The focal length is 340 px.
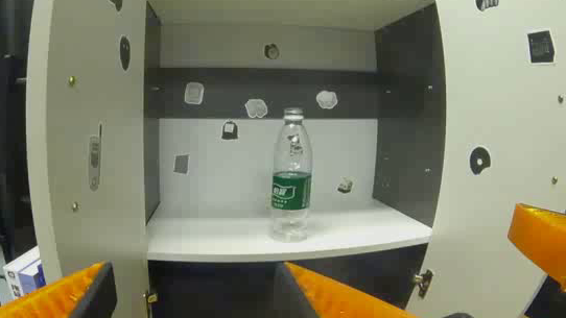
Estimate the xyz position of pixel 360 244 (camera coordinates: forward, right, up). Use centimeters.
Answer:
(49.1, 12.4, -14.8)

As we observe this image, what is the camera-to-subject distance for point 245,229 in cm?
56.0

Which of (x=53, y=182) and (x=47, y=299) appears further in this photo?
(x=53, y=182)

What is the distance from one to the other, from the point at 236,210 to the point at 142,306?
1.099ft

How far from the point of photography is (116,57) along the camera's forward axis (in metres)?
0.269

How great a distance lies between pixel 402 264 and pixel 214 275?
39.8 cm

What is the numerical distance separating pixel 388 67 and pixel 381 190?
304mm

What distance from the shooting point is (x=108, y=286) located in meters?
0.130

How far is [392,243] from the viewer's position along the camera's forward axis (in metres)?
0.496

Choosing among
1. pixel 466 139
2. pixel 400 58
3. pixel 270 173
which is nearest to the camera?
pixel 466 139

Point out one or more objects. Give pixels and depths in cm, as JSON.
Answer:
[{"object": "bottle", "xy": [290, 172], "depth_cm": 49.4}, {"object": "cabinet", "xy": [283, 3], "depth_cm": 53.7}]

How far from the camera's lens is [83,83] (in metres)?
0.194

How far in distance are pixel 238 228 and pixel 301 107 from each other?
31.9cm

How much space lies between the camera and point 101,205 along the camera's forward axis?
24.2 cm

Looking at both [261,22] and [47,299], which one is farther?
[261,22]

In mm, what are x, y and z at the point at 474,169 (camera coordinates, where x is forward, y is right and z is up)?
(423, 277, -25)

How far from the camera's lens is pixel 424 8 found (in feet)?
1.686

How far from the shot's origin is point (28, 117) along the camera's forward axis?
0.468 feet
